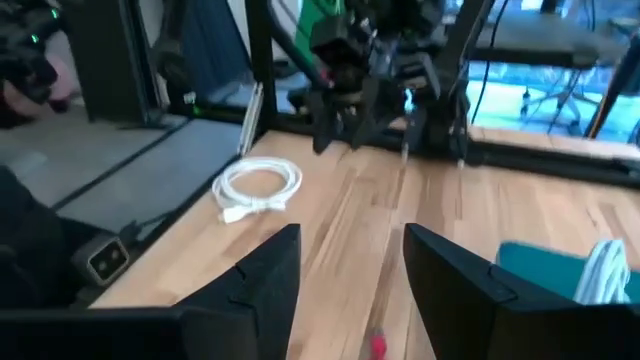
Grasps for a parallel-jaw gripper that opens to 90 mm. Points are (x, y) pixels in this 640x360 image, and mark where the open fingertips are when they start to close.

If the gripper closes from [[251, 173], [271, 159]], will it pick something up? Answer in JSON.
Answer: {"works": false, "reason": "slips"}

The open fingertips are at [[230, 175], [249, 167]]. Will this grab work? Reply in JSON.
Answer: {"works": false, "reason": "too_narrow"}

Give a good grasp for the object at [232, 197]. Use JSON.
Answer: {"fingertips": [[206, 199], [239, 189]]}

